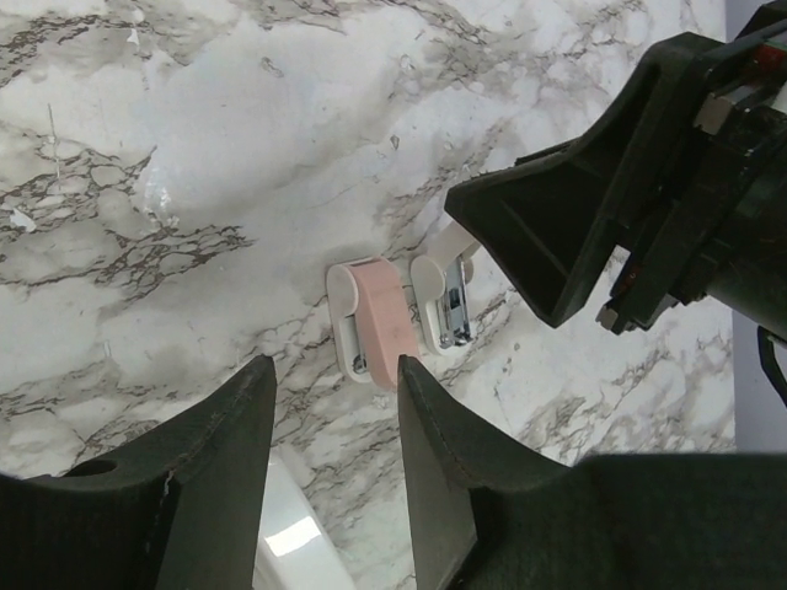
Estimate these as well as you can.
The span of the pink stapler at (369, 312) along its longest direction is 6.3 centimeters.
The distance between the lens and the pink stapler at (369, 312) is 25.2 centimeters.
